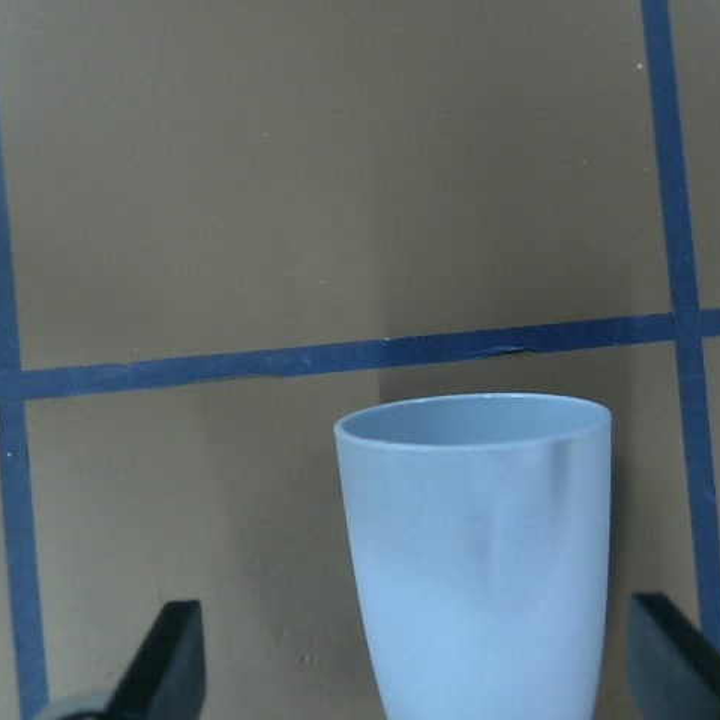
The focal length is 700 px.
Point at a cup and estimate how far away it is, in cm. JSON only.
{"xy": [477, 494], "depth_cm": 17.5}
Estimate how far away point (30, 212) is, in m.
0.236
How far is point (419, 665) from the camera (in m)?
0.190
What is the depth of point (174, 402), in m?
0.239
